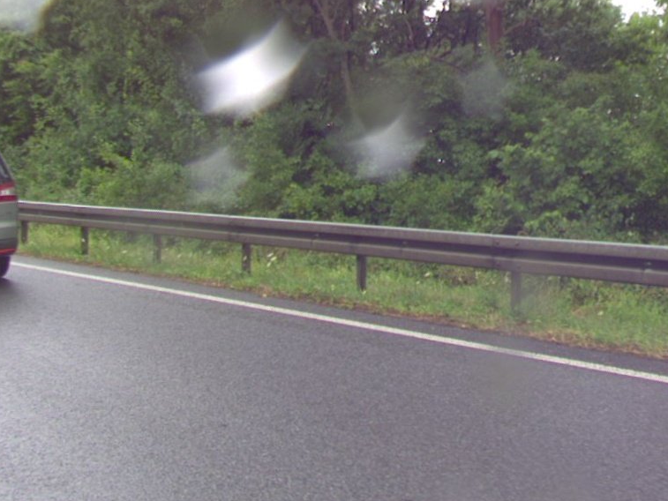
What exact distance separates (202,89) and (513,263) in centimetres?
1252

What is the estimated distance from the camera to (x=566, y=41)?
16971mm

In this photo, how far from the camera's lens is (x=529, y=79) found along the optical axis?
12.2 m

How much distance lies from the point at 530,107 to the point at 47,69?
1548cm

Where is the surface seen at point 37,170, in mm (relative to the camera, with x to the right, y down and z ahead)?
(-2993, -813, 9415)

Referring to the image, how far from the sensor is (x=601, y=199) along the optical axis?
10.2m

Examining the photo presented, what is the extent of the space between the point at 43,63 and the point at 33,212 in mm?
14068

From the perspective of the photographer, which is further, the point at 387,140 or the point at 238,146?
the point at 238,146

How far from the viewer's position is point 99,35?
21.9 meters

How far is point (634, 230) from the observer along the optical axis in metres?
10.1

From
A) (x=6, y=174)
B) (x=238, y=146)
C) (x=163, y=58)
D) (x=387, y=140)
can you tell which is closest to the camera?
(x=6, y=174)

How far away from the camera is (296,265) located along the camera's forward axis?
10.6 meters

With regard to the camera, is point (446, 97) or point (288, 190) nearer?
point (446, 97)

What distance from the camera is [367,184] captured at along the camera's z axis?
13511mm

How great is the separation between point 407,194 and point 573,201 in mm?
3421

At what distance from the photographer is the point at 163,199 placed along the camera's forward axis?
1662 cm

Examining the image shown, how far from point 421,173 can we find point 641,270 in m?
6.22

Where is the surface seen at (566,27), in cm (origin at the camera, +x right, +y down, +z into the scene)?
(454, -422, 1652)

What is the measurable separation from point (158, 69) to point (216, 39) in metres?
2.13

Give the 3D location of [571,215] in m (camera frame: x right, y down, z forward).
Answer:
(2.91, -0.40, 10.59)

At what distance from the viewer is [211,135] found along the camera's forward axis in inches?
706

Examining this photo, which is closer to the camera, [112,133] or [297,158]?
[297,158]

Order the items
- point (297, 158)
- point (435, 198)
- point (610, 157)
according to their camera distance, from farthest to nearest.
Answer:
point (297, 158) > point (435, 198) > point (610, 157)
